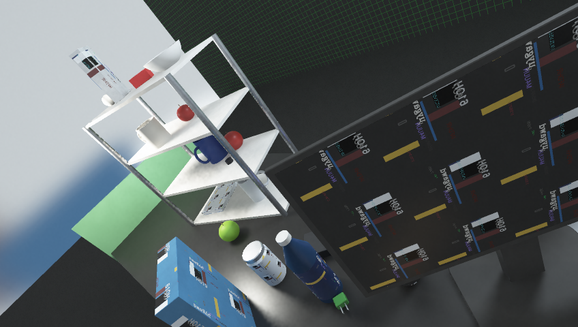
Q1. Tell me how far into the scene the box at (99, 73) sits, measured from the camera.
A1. Roughly 98.1 cm.

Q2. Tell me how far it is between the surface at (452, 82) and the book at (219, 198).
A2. Approximately 111.4 cm.

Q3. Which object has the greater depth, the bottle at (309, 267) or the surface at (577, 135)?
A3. The bottle at (309, 267) is the farther one.

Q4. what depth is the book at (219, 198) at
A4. Around 130.8 cm.

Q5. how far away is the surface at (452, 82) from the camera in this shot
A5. I'd estimate 32.2 cm.

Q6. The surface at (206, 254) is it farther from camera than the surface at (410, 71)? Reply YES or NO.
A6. NO

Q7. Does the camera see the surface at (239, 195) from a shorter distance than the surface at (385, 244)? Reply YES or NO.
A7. NO

